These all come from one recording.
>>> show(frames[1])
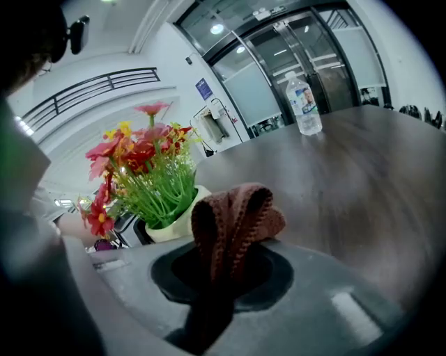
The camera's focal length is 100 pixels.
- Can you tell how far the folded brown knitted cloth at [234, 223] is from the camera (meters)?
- 0.08 meters.
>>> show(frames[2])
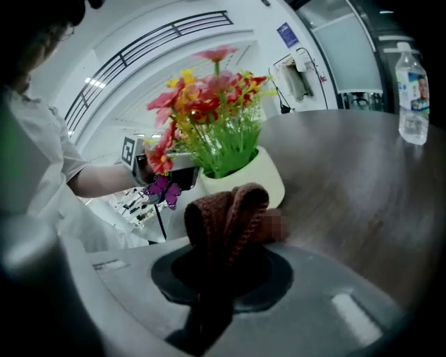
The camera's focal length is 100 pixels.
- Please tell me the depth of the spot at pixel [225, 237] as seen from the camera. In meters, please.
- 0.07 meters.
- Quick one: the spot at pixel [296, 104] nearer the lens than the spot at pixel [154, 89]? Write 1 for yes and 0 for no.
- 1
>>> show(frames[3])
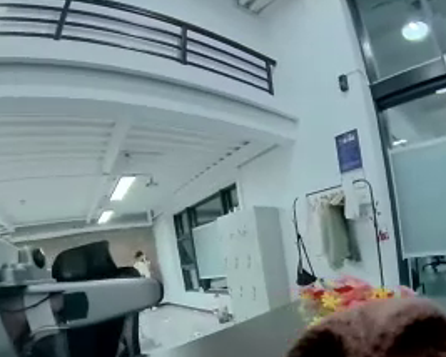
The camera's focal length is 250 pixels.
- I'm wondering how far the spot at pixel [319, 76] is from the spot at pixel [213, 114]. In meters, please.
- 1.40 meters.
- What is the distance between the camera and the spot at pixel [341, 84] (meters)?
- 2.68 meters.
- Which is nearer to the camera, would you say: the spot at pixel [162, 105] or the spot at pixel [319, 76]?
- The spot at pixel [162, 105].
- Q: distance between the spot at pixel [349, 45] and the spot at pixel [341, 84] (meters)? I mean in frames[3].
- 0.51 meters.
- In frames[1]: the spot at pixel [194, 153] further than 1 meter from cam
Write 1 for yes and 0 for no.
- 1
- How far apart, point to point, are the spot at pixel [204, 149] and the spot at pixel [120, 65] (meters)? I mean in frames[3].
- 1.92 meters.
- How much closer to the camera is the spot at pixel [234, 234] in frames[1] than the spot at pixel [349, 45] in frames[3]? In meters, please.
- 2.61 meters.
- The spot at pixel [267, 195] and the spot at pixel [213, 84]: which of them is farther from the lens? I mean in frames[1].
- The spot at pixel [213, 84].
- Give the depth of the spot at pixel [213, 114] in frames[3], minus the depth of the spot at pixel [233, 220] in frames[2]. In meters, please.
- 2.62 meters.
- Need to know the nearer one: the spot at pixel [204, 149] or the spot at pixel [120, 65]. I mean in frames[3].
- The spot at pixel [120, 65].
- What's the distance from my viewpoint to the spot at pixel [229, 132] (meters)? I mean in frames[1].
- 2.23 meters.
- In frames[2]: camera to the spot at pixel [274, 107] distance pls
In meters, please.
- 2.33 meters.
